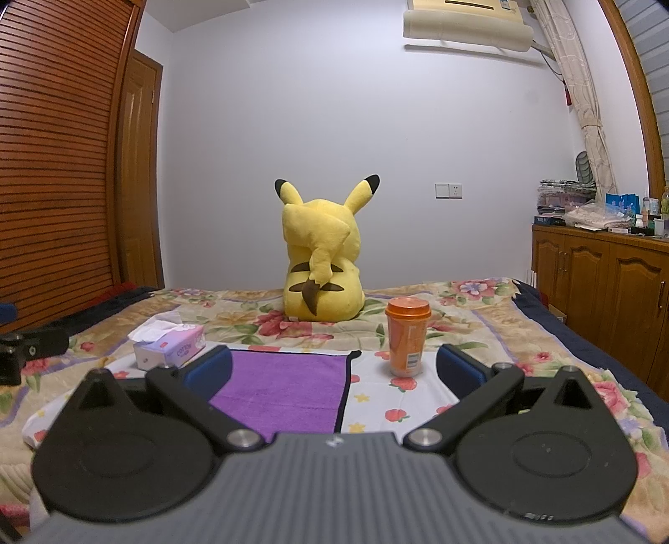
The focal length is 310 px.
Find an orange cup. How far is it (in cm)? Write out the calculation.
Pixel: (407, 314)
Edges: (388, 337), (425, 337)
Apparent span = 425 - 388 = 37 px
True span ≈ 6.5 cm
Distance from the camera = focal length × true span / apparent span = 310 × 6.5 / 37 = 54.5 cm
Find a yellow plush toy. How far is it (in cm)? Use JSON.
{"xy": [321, 234], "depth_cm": 82.2}
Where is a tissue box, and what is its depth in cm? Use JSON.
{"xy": [175, 346], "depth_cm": 54.4}
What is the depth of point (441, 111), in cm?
164.8
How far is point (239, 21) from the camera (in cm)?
162.5
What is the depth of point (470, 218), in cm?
175.3
